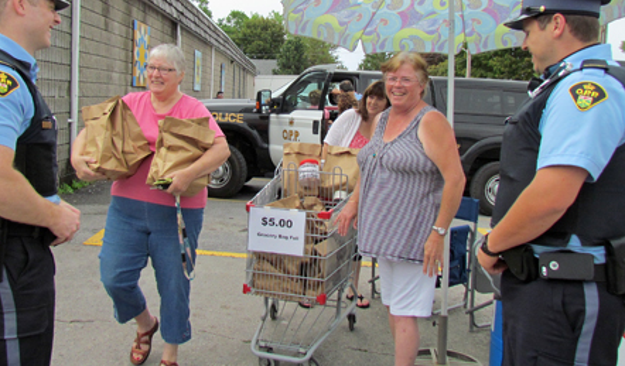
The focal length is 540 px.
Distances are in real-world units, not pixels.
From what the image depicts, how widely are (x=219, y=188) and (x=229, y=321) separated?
4797mm

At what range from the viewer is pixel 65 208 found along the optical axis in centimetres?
193

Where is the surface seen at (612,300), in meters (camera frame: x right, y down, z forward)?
(0.93, 0.36, 1.72)

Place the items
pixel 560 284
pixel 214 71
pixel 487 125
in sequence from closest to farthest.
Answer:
pixel 560 284 → pixel 487 125 → pixel 214 71

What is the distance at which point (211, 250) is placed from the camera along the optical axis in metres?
5.66

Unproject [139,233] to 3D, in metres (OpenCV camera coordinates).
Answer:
(-0.95, 0.28, 2.95)

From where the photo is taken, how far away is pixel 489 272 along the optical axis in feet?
6.50

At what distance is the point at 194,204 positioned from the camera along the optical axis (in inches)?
119

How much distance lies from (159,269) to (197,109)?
3.02 feet

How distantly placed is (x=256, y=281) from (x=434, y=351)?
1215mm

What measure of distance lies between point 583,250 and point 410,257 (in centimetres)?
106

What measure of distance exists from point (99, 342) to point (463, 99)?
625cm

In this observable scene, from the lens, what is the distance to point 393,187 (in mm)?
2732

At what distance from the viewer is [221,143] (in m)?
2.99

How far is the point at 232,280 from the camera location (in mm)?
4795

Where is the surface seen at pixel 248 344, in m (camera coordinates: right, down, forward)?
(-0.43, 1.07, 3.59)

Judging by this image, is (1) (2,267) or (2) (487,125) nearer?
(1) (2,267)

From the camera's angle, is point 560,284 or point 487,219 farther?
point 487,219

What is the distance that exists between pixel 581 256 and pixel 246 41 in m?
67.0

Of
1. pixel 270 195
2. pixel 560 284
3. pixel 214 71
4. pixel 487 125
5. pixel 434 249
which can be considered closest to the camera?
pixel 560 284

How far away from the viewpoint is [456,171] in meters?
2.63

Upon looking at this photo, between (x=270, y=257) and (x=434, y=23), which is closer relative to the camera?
(x=270, y=257)

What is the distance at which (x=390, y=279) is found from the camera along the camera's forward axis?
9.26 ft
